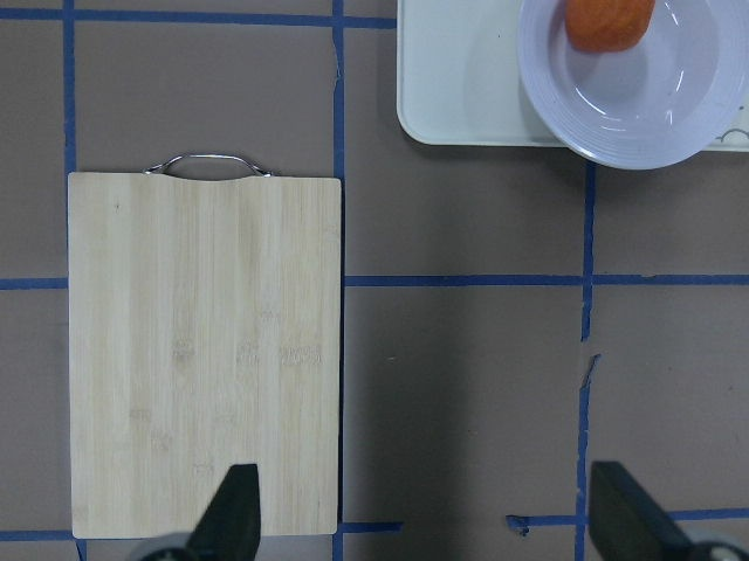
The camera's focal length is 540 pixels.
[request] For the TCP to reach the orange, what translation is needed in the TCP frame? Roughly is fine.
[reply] Right: 176 millimeters / up: 241 millimeters / forward: 319 millimeters
